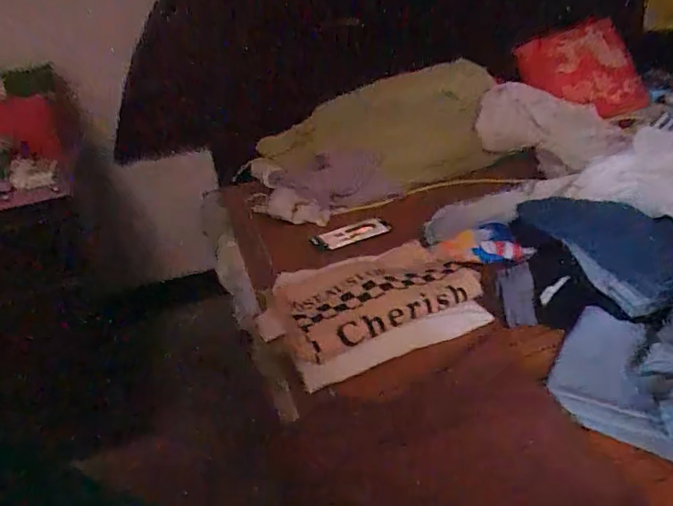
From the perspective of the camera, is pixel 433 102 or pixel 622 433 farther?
pixel 433 102

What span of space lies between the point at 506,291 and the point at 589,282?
0.362ft

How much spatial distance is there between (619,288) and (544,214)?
0.173 metres

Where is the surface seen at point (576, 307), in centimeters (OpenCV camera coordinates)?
(32.6, 7.3, 67.5)

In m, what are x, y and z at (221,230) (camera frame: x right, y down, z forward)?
(-0.284, -0.056, 1.226)

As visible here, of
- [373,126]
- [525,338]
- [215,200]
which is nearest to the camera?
[525,338]

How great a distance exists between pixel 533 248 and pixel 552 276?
0.071m

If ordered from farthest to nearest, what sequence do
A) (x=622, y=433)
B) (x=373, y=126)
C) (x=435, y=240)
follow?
1. (x=373, y=126)
2. (x=435, y=240)
3. (x=622, y=433)

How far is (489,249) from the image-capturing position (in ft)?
2.675

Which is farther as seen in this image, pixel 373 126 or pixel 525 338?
pixel 373 126

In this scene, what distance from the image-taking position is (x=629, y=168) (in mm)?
785

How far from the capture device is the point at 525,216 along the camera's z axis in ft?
2.598

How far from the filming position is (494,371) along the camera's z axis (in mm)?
647

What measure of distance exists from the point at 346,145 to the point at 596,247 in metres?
0.849

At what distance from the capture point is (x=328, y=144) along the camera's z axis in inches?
56.12

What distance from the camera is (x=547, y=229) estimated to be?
0.769 meters

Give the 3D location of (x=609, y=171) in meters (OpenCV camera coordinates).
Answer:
(0.438, -0.131, 0.797)

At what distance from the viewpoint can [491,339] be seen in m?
0.688

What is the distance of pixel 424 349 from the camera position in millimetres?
681

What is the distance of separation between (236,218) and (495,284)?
26.51 inches

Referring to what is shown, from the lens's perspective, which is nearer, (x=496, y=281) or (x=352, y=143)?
(x=496, y=281)

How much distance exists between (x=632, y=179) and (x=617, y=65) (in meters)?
0.863

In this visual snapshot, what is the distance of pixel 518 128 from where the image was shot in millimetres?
1282
